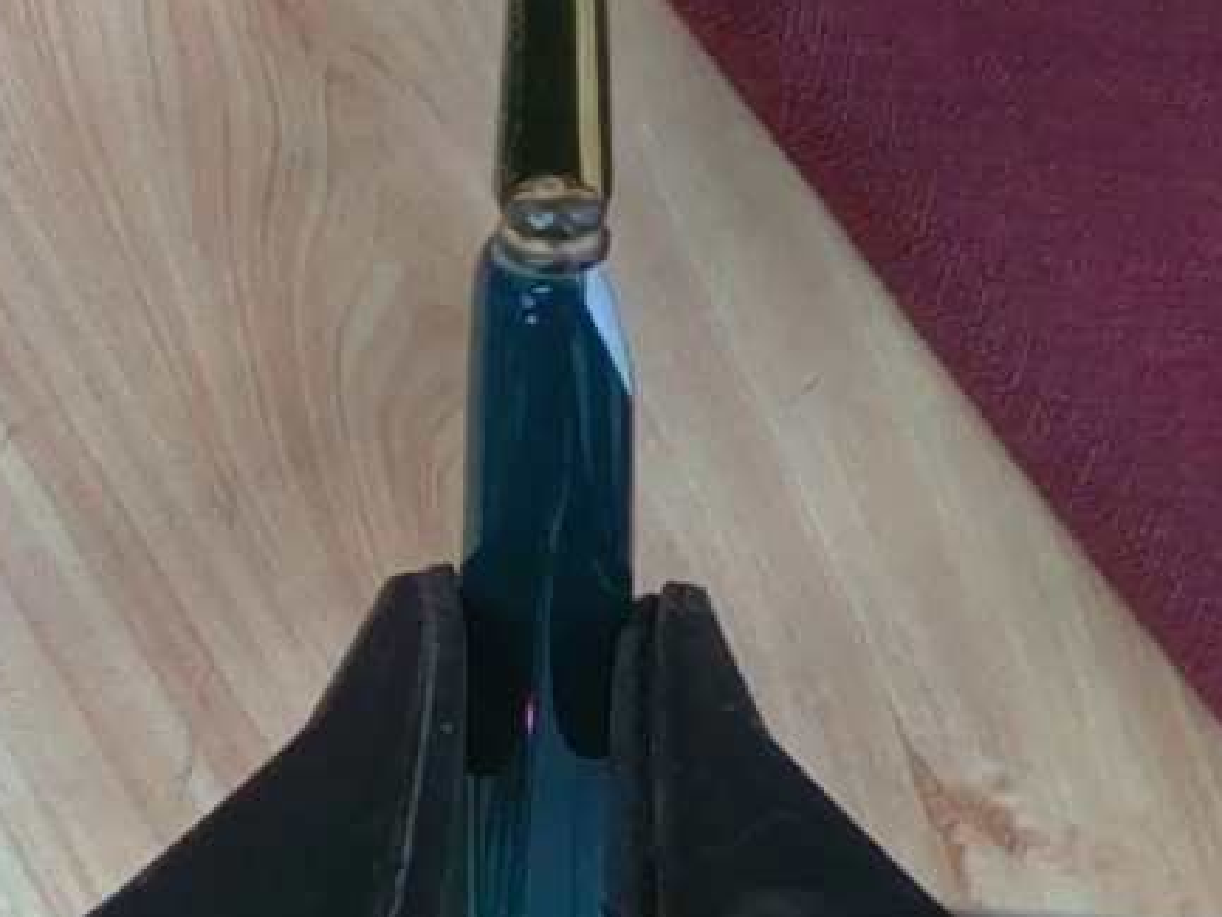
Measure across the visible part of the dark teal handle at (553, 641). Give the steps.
True span ≈ 1.0 cm
Edge pixels: (469, 641), (616, 641)
Span in the image = 616 − 469 = 147 px
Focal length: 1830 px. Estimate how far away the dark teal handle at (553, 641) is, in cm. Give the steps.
Distance = focal length × true span / span in the image = 1830 × 1.0 / 147 = 12.4 cm
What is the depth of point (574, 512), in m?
0.129
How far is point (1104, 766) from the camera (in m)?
0.237
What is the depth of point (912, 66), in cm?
19.9
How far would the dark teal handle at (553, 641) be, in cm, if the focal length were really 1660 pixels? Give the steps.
Distance = focal length × true span / span in the image = 1660 × 1.0 / 147 = 11.3 cm
